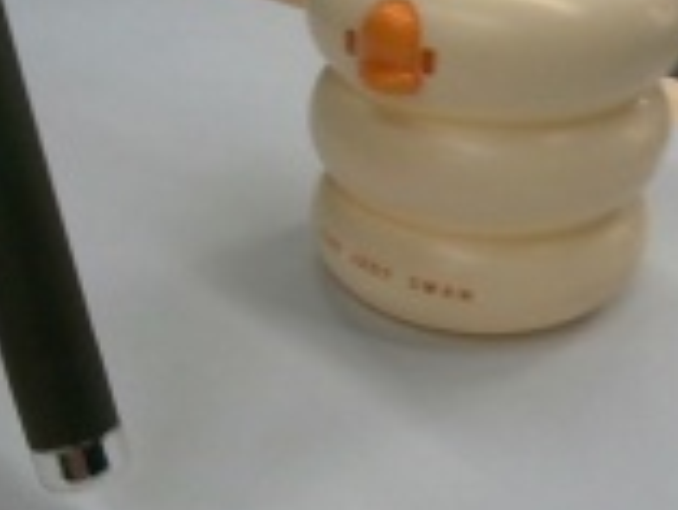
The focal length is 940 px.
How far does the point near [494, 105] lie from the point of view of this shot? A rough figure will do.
0.23 metres

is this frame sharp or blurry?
Blurry, soft focus

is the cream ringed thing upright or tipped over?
Upright

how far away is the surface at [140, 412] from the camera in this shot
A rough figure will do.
0.24 metres

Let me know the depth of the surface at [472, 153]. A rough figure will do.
0.24 metres

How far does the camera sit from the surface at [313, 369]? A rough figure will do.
0.26 metres

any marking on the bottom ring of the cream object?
Yes, there's a line of small reddish-brown lettering on it.

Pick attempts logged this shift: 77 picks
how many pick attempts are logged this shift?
77 picks

